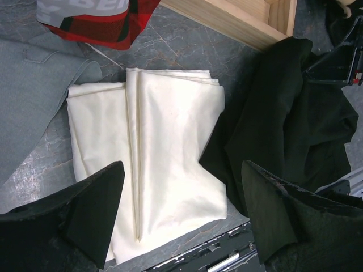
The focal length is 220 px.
Is the folded cream cloth at column 170, row 147 right of the gripper or left of it?
left
Forward distance along the gripper's axis, fingertips to the folded cream cloth at column 170, row 147?
108 mm
